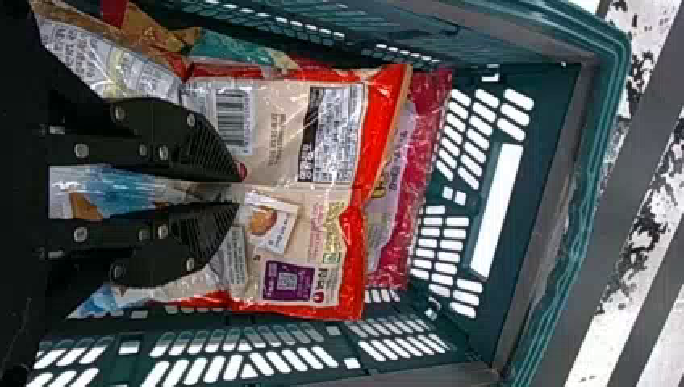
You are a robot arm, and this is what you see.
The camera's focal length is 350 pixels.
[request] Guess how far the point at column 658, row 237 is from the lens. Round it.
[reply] Roughly 1.9m from the viewpoint.
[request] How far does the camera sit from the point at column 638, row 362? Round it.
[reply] The camera is 2.2m from the point at column 638, row 362.
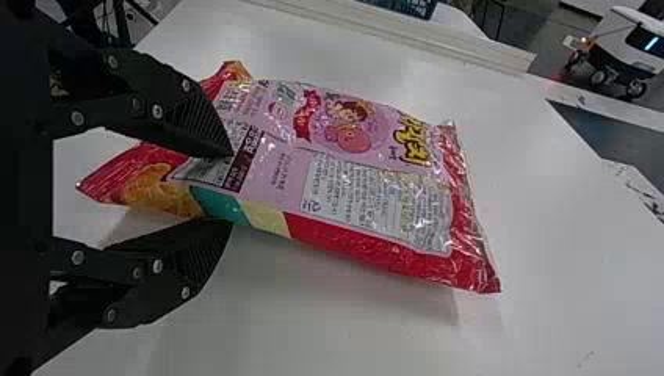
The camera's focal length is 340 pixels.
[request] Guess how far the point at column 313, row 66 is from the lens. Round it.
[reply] Roughly 0.4m from the viewpoint.
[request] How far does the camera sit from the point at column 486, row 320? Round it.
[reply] The camera is 0.2m from the point at column 486, row 320.
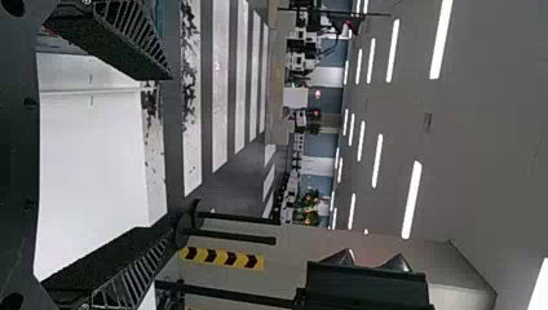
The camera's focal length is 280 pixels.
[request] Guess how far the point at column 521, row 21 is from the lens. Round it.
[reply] Roughly 2.2m from the viewpoint.
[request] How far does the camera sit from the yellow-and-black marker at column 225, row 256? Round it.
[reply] The camera is 2.5m from the yellow-and-black marker at column 225, row 256.
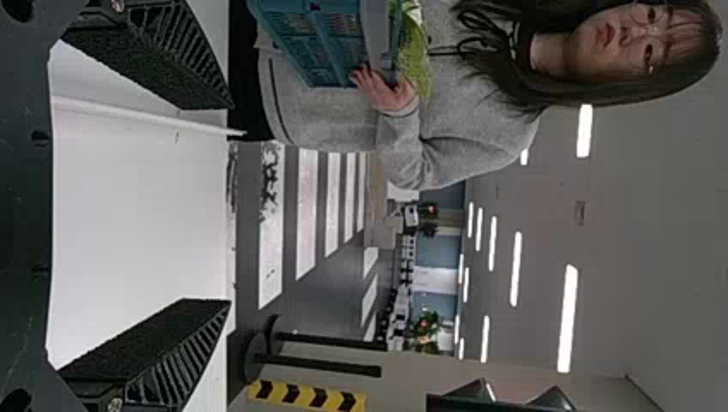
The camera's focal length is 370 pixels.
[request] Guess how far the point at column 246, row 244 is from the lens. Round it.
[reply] Roughly 2.4m from the viewpoint.
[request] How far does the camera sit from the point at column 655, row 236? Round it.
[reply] The camera is 2.6m from the point at column 655, row 236.
